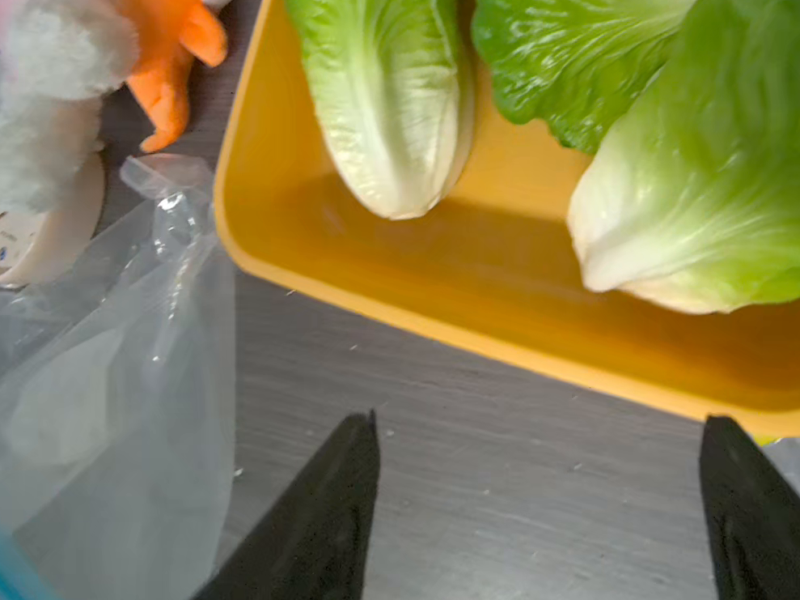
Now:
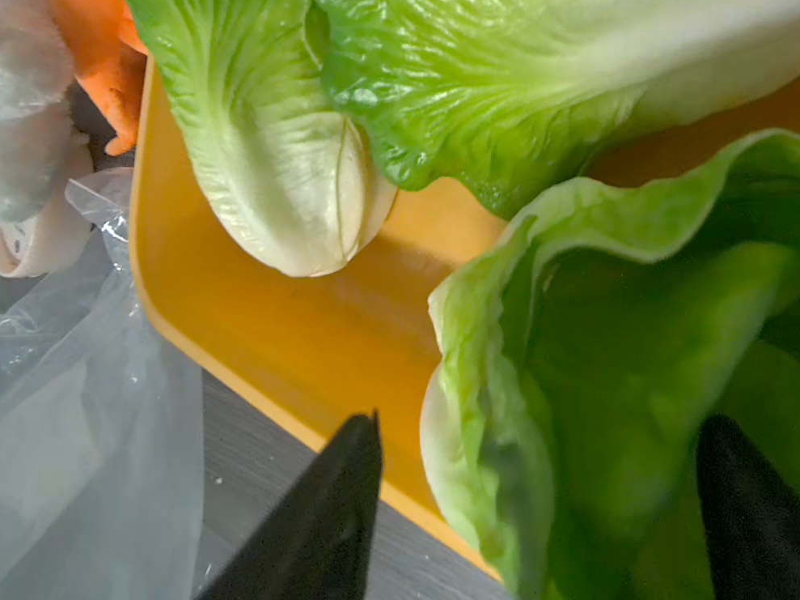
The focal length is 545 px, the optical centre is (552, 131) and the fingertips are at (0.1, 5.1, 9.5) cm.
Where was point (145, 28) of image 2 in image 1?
out of view
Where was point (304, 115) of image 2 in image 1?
[425, 66]
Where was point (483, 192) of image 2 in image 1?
[570, 130]
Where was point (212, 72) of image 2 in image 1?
[366, 20]
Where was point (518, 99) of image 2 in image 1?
[629, 31]
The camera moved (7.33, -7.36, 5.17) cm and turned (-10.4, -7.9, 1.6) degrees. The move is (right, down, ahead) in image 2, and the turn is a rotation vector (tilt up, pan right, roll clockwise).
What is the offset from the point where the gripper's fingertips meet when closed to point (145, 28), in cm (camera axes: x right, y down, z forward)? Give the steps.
Match in image 1: out of view, so can't triangulate
Depth by eye ~ 21.7 cm
Right of the camera ~ -16.2 cm
Down from the camera ~ -3.8 cm
Offset = (right, down, depth) - fingertips = (-16.2, -3.8, 21.7) - (0.1, 5.1, 9.5) = (-16.3, -8.9, 12.2) cm
Would closing now pinch that exact spot? no
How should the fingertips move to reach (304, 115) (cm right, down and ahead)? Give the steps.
Match in image 1: (425, 66)
Lens distortion: small
Without the rotation = (425, 66) rotated by (10.4, 7.9, -1.6) degrees = (496, -32)
Shift in x = 496 - 304 = 192 px
Pixels from centre = 496 - 552 = -56 px
Depth = (focal length * move right - pixels from centre * move ahead) / shift = (545 * 7.33 - (-56) * 5.17) / 192 = (3994.85 - (-289.52)) / 192 = 4284.37 / 192 = 22.3 cm
Right of the camera = (x - centre x) * depth / focal length = (304 - 552) * 22.3 / 545 = -10.1 cm
Down from the camera = (y - centre y) * depth / focal length = (115 - 131) * 22.3 / 545 = -0.7 cm
Offset = (right, down, depth) - fingertips = (-10.1, -0.7, 22.3) - (0.1, 5.1, 9.5) = (-10.2, -5.8, 12.8) cm
Would closing now pinch that exact spot? no
